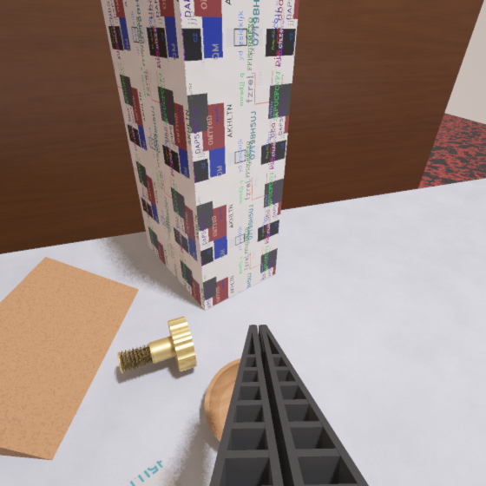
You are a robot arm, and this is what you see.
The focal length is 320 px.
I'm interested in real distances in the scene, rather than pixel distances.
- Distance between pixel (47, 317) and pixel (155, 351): 10.2 centimetres
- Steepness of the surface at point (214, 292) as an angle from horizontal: 90°
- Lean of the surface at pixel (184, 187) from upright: 0°
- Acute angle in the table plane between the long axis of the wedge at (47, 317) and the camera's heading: 4°
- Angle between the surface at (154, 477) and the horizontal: 24°
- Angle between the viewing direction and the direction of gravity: 55°
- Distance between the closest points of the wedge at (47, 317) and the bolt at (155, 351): 2.5 centimetres
